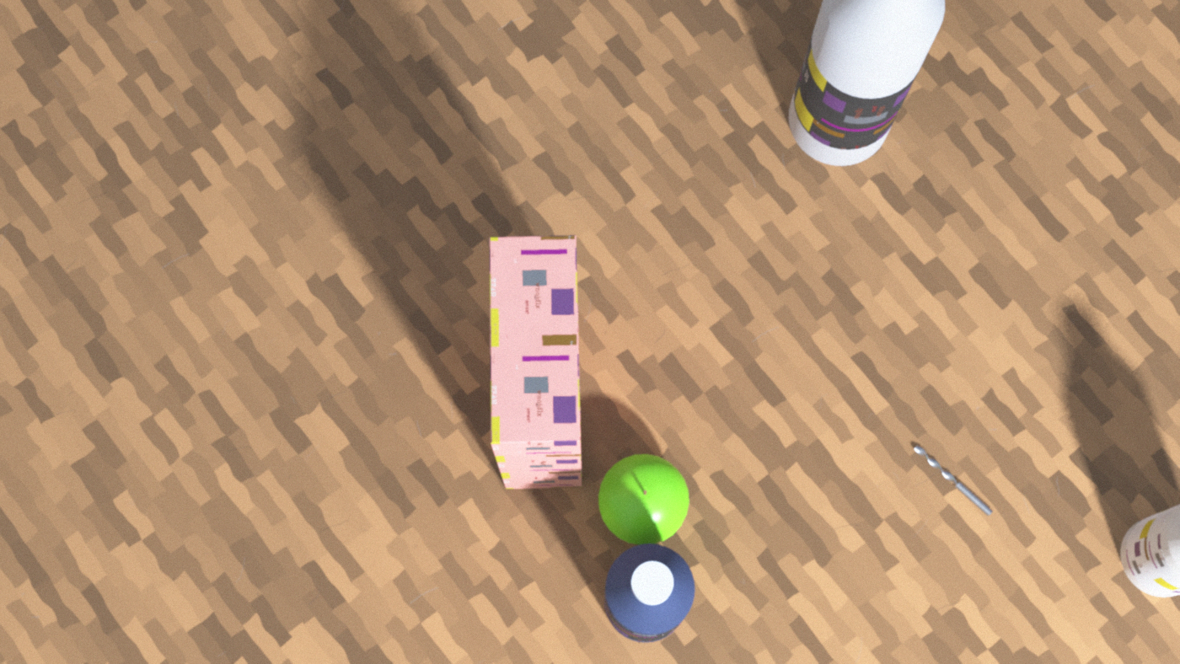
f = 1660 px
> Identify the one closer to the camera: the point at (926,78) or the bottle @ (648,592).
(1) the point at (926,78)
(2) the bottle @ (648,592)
(2)
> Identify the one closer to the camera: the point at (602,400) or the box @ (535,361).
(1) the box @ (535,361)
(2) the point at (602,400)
(1)
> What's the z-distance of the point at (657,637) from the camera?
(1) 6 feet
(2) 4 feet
(2)
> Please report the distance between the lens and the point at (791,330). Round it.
5 feet
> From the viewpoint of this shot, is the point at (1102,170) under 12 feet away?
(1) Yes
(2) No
(1)
